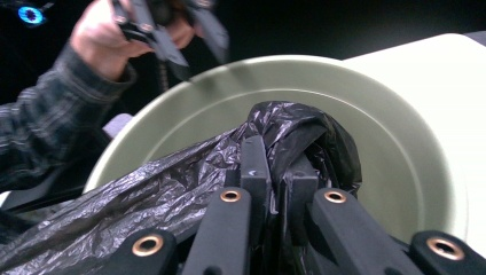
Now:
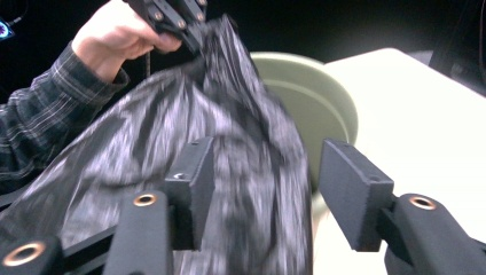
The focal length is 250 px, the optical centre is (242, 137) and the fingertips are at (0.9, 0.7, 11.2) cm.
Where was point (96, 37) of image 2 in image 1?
[90, 36]
